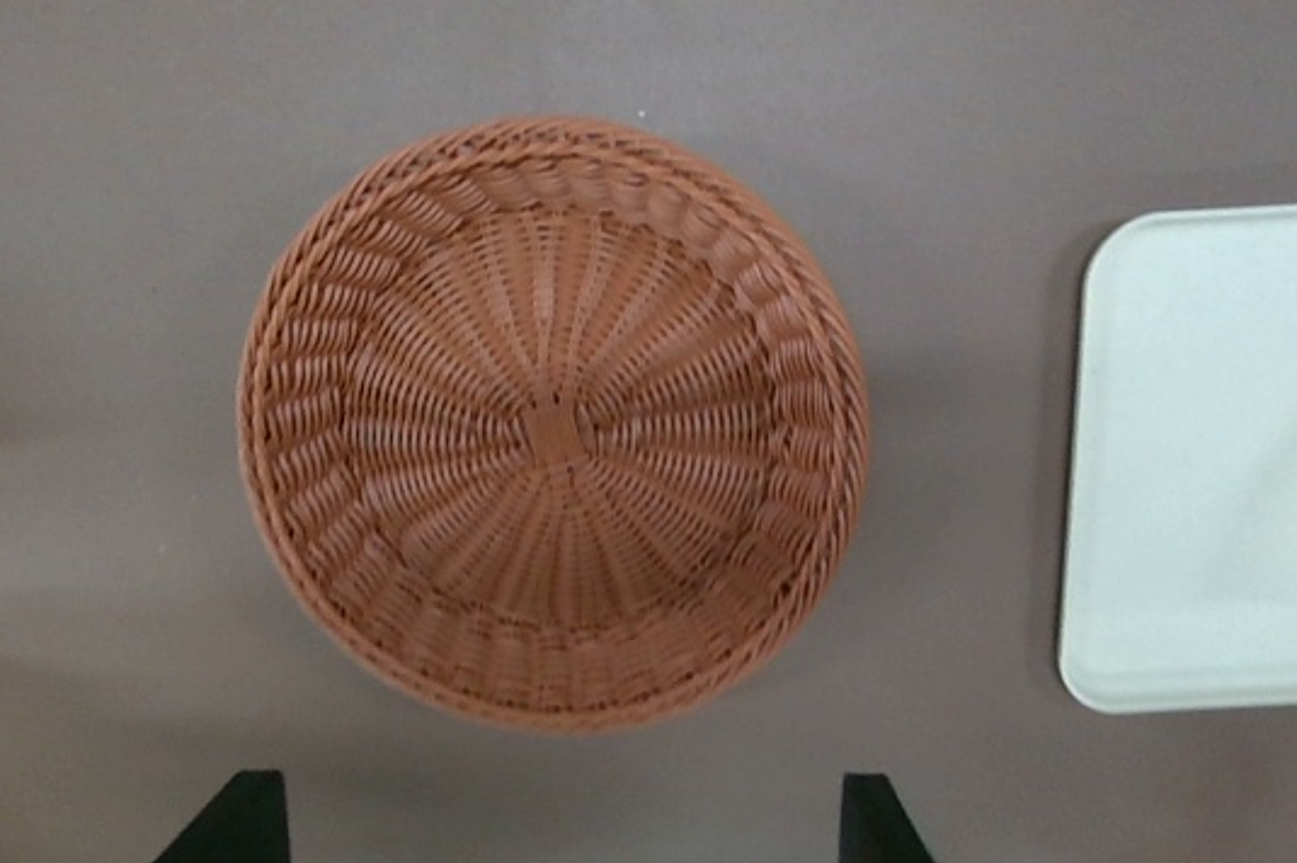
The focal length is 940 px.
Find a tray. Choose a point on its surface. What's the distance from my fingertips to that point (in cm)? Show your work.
Where the fingertips would meet: at (571, 786), depth ~ 16.3 cm
Tray: at (1218, 476), depth ~ 48.7 cm
Ahead = object depth - fingertip depth = 48.7 - 16.3 = 32.4 cm
Right of the fingertips ~ 31.2 cm
Down from the fingertips ~ -5.7 cm
Distance = sqrt(ahead**2 + right**2 + down**2) = sqrt(32.4**2 + 31.2**2 + (-5.7)**2) = 45.3 cm
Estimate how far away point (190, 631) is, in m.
0.526
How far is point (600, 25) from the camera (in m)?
0.435
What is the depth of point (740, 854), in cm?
55.9
